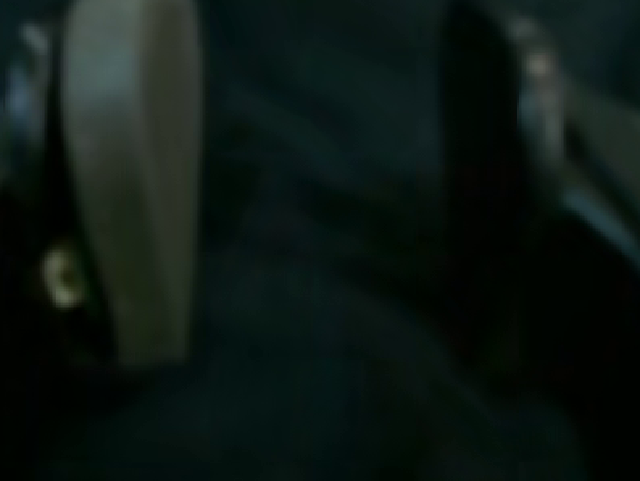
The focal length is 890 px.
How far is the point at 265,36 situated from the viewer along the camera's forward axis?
146 millimetres

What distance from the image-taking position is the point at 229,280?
0.151 meters

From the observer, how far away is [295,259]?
0.152 m

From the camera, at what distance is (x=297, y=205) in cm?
15.0

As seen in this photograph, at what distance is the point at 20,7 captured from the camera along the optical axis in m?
0.144

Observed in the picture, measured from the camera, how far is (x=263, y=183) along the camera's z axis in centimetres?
14.9

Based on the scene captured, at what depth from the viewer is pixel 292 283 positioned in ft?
0.499
